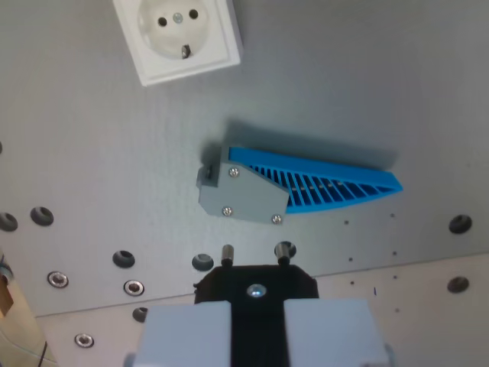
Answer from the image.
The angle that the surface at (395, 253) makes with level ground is 0 degrees.
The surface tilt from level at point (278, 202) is 3 degrees.
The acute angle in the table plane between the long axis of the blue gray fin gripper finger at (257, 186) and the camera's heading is 81 degrees.
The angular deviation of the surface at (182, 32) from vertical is 83 degrees.
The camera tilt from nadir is 26 degrees.
